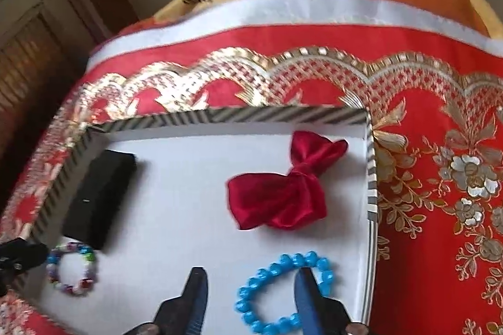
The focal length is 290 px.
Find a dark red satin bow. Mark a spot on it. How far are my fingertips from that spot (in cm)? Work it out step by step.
Where the fingertips would meet: at (248, 282), depth: about 12.9 cm
Dark red satin bow: at (291, 200), depth: about 20.5 cm
Forward = object depth - fingertip depth = 20.5 - 12.9 = 7.6 cm
Right of the fingertips: about 3.2 cm
Down from the fingertips: about -3.9 cm
Total distance = sqrt(forward^2 + right^2 + down^2) = sqrt(7.6^2 + 3.2^2 + (-3.9)^2) = 9.1 cm
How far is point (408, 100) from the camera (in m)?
0.240
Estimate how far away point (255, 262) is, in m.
0.212
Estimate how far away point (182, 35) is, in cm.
35.2
